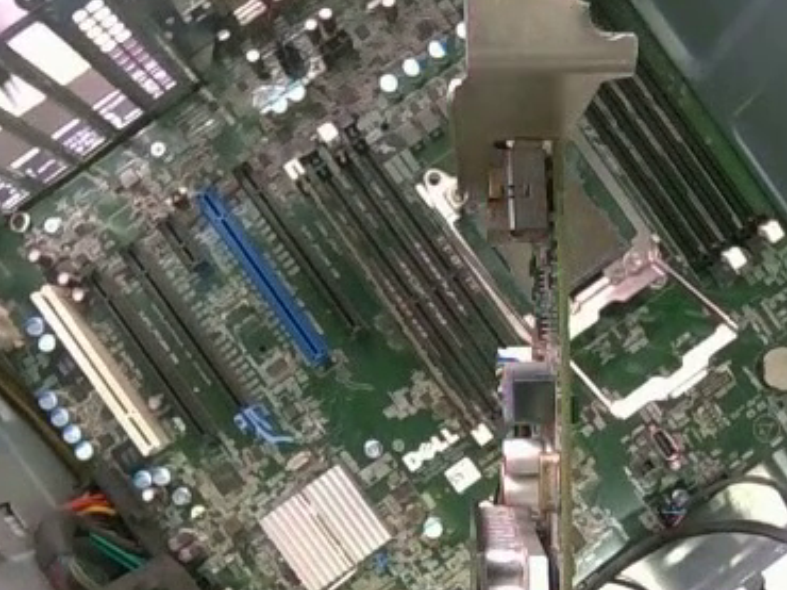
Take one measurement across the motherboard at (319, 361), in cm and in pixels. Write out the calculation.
Real size ≈ 31.3 cm
Endpoints: (117, 508), (689, 94)
Apparent size = √((689 − 117)² + (508 − 94)²) = 706 px
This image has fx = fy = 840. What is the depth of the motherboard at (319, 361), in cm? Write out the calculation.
Depth = focal length × real size ÷ apparent size = 840 × 31.3 ÷ 706 = 37.2 cm
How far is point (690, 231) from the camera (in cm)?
37.9
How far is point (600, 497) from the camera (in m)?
0.381
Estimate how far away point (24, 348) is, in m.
0.373
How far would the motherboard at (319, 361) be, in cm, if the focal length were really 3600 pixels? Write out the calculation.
Depth = focal length × real size ÷ apparent size = 3600 × 31.3 ÷ 706 = 159.6 cm
